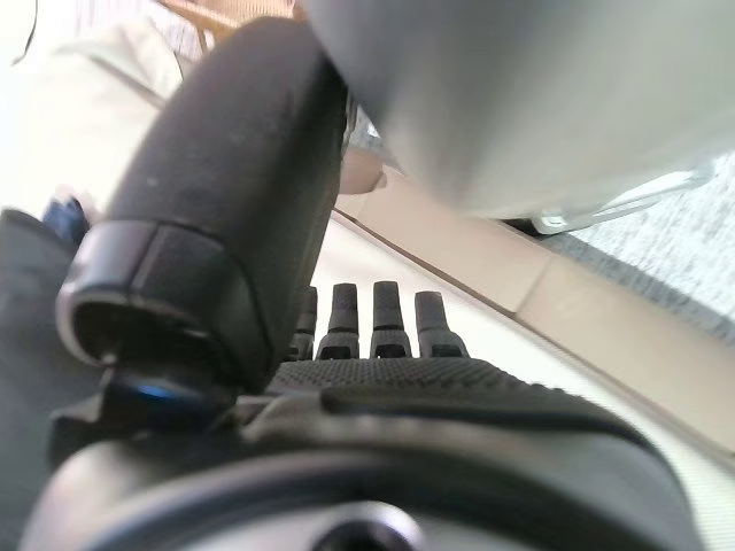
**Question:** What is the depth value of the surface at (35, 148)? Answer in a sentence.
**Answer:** That's 370 mm.

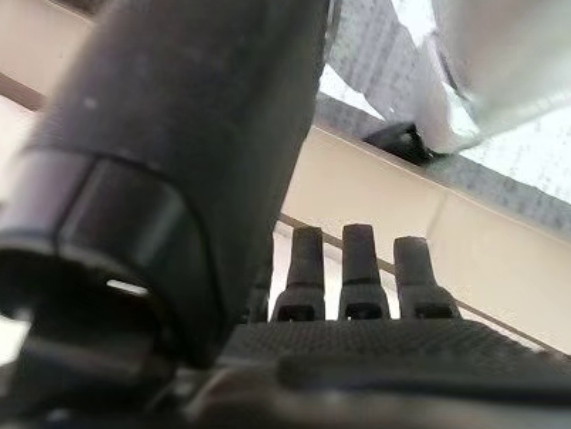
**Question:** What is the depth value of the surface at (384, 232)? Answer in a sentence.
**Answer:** That's 314 mm.

